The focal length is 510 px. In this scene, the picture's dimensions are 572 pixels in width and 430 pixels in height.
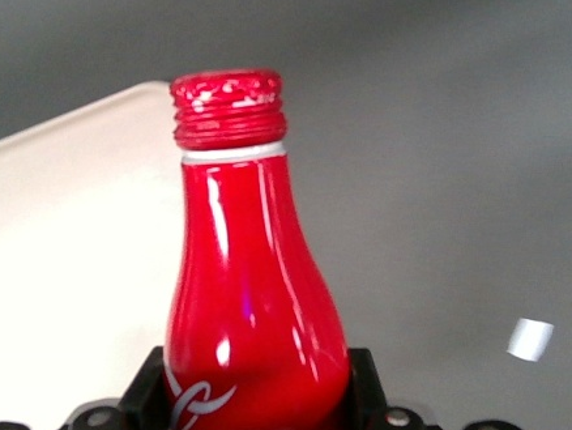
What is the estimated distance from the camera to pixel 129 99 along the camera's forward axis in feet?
1.086

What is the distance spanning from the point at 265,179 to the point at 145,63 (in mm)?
247

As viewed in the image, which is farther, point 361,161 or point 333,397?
point 361,161

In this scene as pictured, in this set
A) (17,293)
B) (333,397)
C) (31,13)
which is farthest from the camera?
(17,293)

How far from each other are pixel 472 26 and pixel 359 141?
0.101 m

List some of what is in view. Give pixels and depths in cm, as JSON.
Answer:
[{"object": "pale tray", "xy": [8, 276], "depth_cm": 35.6}, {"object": "small white scrap", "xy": [530, 339], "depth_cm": 34.8}, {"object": "coke bottle", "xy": [250, 328], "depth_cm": 11.3}, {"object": "dark table", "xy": [490, 82], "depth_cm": 31.9}]

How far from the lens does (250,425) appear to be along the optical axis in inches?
4.44

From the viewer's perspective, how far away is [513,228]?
0.335 metres

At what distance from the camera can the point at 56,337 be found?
14.27 inches

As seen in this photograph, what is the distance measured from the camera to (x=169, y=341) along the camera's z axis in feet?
0.411

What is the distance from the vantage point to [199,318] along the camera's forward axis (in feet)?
0.382

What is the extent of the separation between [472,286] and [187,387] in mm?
270

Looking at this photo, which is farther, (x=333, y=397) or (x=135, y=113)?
(x=135, y=113)

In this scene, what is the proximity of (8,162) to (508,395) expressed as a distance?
0.383 meters

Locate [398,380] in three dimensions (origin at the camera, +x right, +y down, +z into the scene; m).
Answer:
(0.080, 0.117, 0.357)

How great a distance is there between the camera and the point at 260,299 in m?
0.114

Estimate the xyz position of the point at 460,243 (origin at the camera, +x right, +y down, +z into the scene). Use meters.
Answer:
(0.117, 0.019, 0.338)

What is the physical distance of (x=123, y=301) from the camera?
0.354 metres
